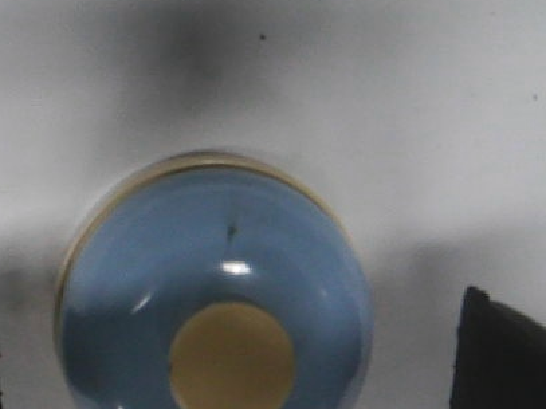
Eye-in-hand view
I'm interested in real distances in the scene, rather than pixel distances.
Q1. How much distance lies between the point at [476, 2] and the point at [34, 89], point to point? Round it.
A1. About 10 centimeters.

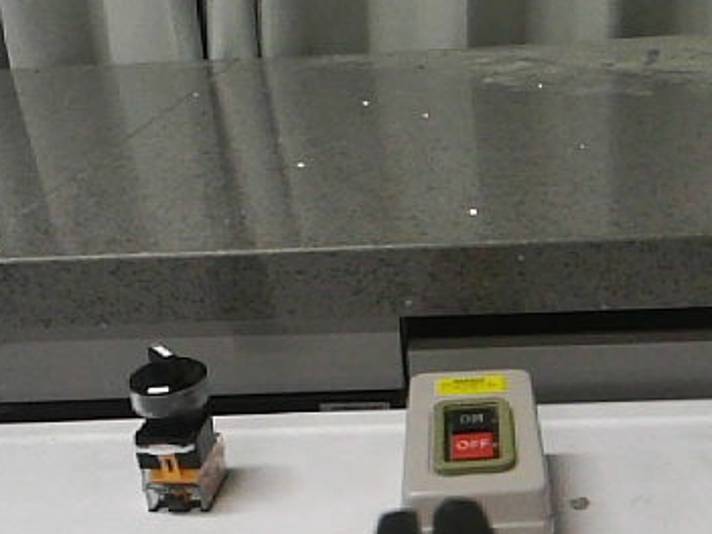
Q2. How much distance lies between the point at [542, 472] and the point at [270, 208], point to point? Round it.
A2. About 26 centimeters.

